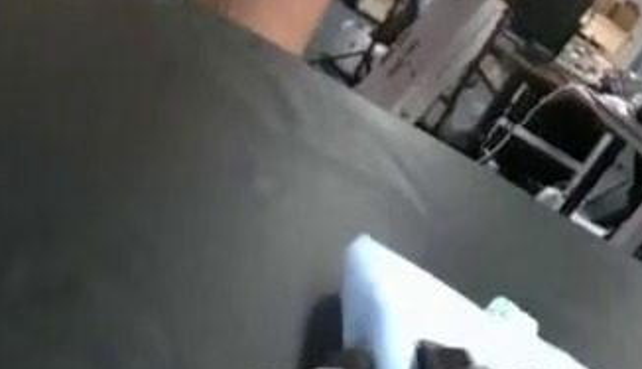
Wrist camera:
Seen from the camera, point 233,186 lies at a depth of 12.6 in.
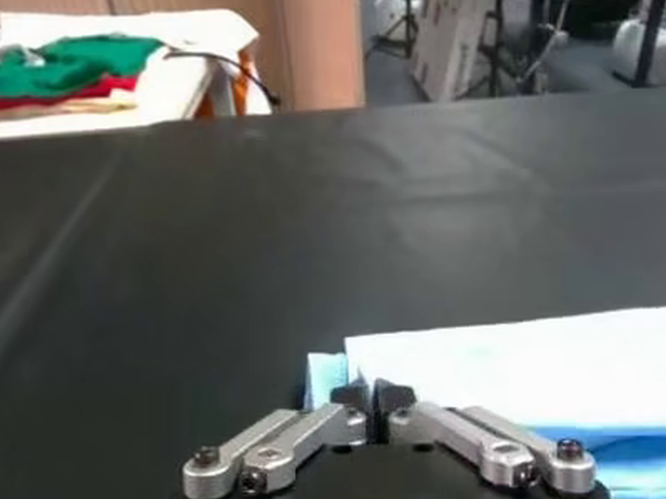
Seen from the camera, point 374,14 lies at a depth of 167.3 in.
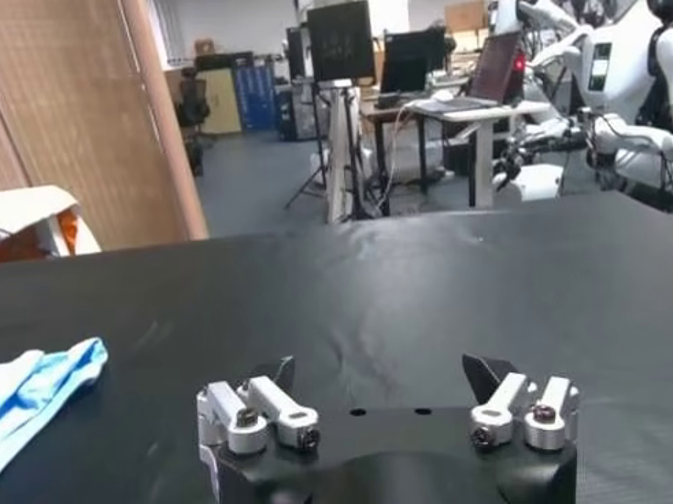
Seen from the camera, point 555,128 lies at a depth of 74.2 in.
